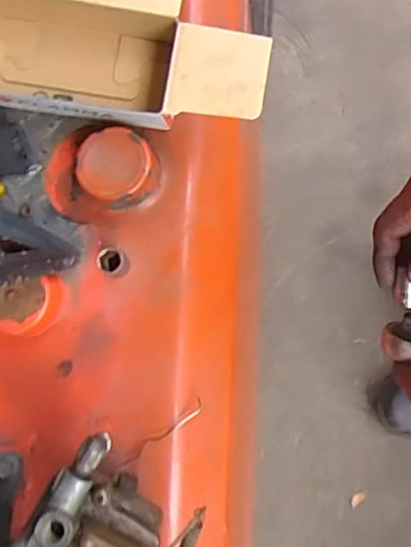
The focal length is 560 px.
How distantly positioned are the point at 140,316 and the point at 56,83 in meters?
0.20

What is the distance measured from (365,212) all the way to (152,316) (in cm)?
72.6

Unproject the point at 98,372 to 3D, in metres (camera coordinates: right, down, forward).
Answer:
(-0.077, 0.067, 0.442)

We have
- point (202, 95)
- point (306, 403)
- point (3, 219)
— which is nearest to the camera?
point (202, 95)

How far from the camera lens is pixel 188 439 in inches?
17.06

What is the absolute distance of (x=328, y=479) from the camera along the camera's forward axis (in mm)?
1043

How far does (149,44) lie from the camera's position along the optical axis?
44.1cm

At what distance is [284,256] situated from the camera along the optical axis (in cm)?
107.0

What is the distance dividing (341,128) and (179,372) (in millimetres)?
826

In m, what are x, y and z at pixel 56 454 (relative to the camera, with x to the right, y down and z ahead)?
(-0.103, 0.121, 0.441)

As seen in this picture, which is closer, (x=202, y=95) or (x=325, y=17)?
(x=202, y=95)

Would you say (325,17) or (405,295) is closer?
(405,295)

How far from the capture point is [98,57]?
0.45 m

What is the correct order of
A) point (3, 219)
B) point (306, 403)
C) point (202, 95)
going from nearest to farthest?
point (202, 95), point (3, 219), point (306, 403)

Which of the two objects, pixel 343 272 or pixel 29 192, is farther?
pixel 343 272

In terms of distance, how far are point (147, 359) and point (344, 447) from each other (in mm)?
713

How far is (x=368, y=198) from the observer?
3.494 ft

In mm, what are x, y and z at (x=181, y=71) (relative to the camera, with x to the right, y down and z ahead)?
(-17, -145, 381)

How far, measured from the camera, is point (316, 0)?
3.769 feet

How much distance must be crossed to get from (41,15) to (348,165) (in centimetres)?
77.9

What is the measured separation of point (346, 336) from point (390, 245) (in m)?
0.69

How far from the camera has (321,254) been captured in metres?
1.07

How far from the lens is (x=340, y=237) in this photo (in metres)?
1.06
